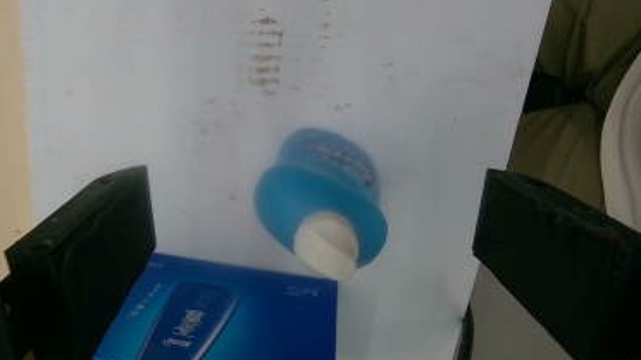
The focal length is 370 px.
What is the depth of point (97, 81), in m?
0.394
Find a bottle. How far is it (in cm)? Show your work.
Location: (317, 190)
Endpoints: (274, 166), (384, 240)
Apparent size = √((384 - 274)² + (240 - 166)²) = 133 px
True size ≈ 7.9 cm
Depth = focal length × true size / apparent size = 370 × 7.9 / 133 = 22.0 cm
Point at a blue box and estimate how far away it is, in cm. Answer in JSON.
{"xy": [207, 312], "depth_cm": 33.5}
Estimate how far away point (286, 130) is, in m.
0.372
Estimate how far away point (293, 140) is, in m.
0.367
